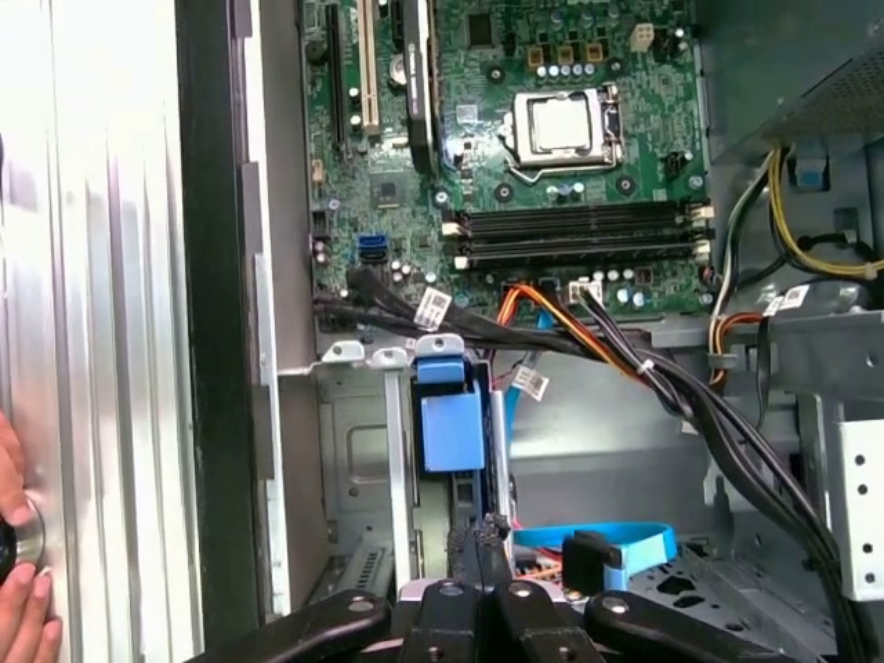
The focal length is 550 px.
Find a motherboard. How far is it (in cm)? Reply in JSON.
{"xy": [502, 144], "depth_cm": 33.7}
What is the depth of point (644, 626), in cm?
10.1
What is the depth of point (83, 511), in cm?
35.2
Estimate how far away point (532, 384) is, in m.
0.296
